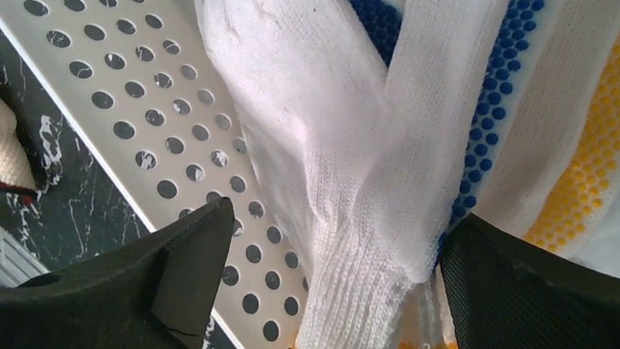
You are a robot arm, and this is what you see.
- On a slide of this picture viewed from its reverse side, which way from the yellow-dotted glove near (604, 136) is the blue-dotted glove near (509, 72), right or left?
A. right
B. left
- A
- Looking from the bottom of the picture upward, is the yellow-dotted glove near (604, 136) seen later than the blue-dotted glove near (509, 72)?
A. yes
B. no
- B
